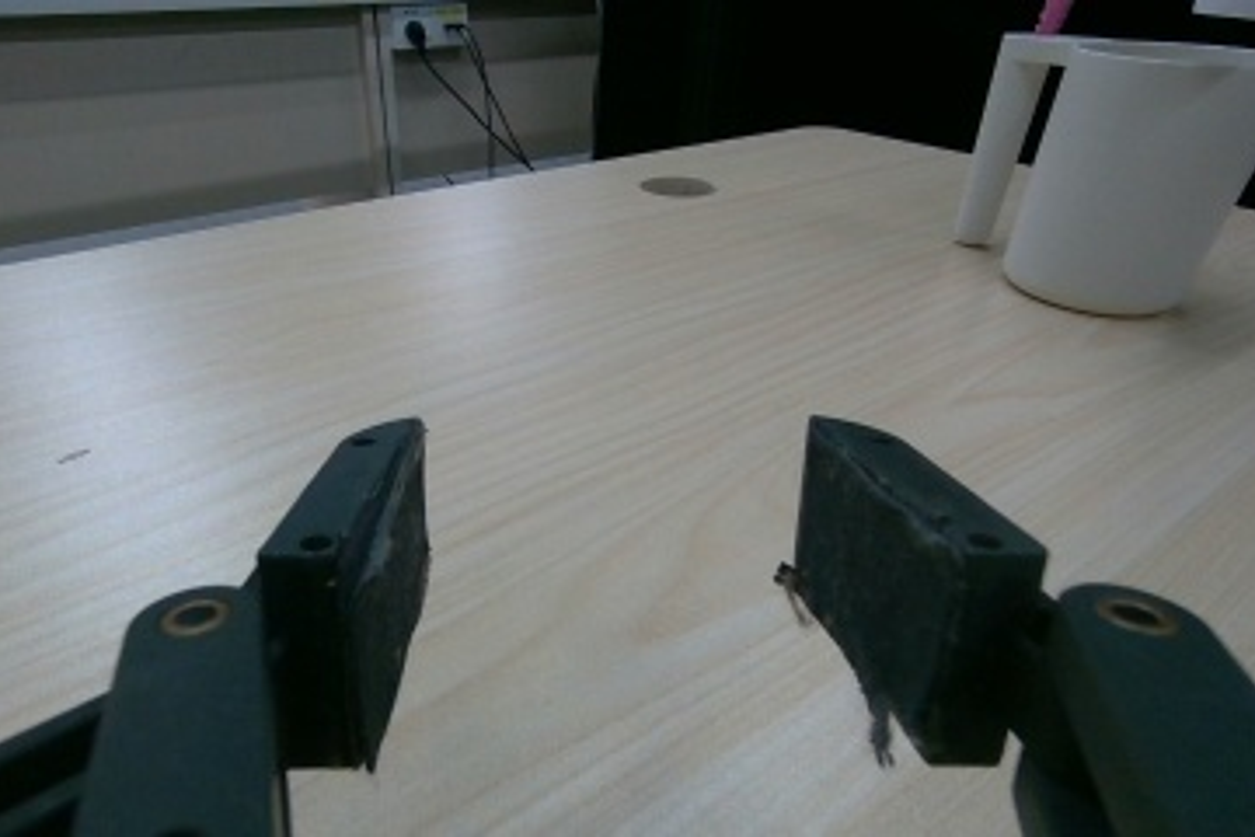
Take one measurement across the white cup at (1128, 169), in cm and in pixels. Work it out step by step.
Actual span ≈ 10.6 cm
Endpoints: (981, 134), (1236, 195)
Apparent span = √((1236 - 981)² + (195 - 134)²) = 262 px
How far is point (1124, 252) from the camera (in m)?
0.303
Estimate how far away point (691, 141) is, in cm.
141.3
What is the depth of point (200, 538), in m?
0.193
